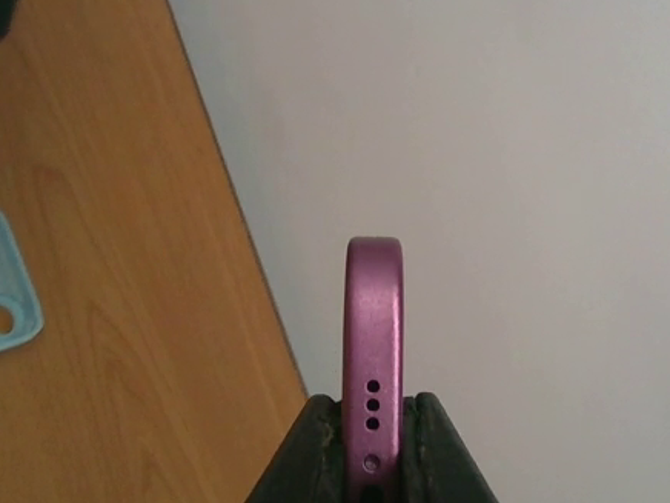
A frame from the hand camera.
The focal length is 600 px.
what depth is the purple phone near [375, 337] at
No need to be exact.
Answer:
around 0.08 m
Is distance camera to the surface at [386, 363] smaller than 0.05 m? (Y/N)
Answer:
N
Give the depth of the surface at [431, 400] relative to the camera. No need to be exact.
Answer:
around 0.09 m
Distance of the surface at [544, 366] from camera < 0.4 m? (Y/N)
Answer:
N
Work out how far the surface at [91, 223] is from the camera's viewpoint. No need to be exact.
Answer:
around 0.39 m
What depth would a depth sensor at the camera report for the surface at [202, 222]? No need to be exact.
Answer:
around 0.50 m
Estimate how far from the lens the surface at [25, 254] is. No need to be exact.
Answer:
around 0.34 m
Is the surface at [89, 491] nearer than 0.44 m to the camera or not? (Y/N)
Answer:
Y
